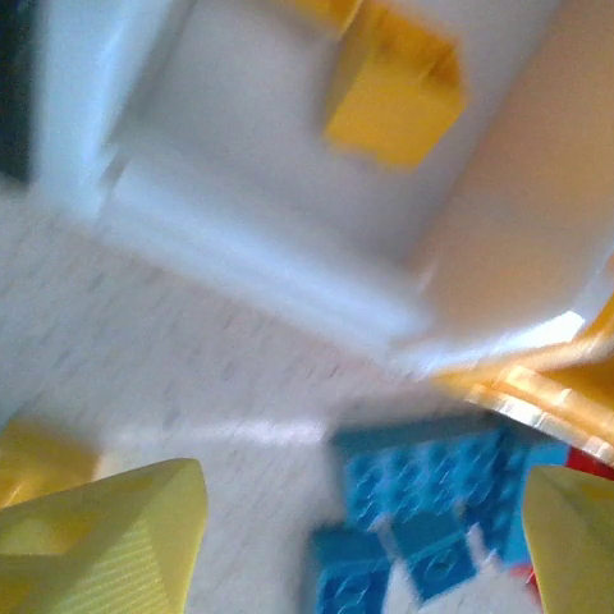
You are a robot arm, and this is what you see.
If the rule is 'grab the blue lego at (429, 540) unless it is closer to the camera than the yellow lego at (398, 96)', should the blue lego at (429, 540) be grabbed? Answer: Yes.
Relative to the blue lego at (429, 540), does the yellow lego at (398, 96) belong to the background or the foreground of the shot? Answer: The foreground.
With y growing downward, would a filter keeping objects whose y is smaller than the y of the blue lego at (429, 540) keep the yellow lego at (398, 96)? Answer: Yes.
